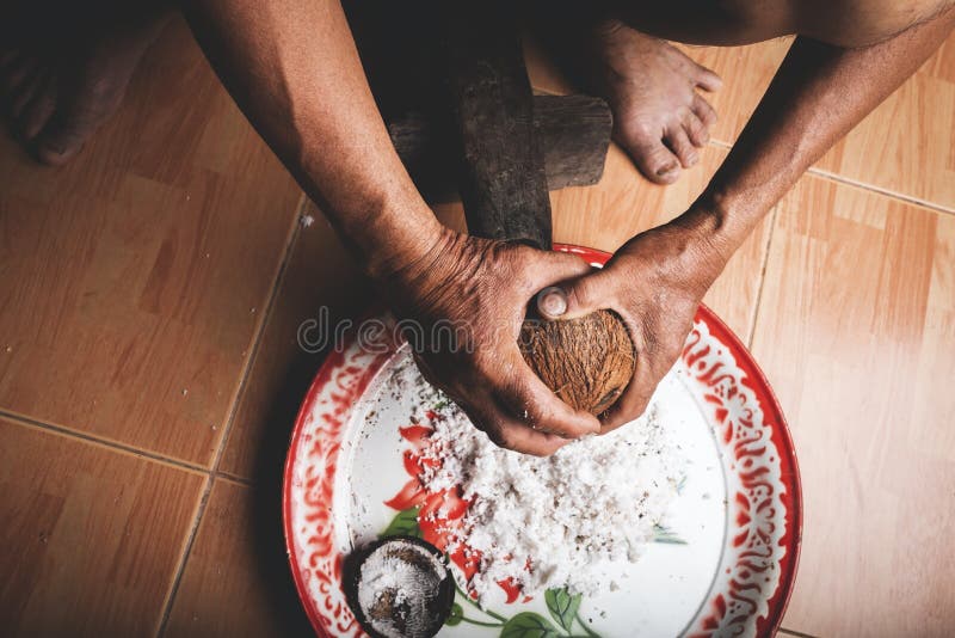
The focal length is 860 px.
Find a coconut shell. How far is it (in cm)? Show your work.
Location: (581, 357)
Opposite edges: (521, 335), (632, 376)
Apparent size = √((632 − 521)² + (376 − 335)²) = 118 px
Real size ≈ 9.0 cm
Depth = focal length × real size / apparent size = 860 × 9.0 / 118 = 65.6 cm
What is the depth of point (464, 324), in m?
0.650
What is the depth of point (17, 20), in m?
0.953
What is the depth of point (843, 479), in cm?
88.6
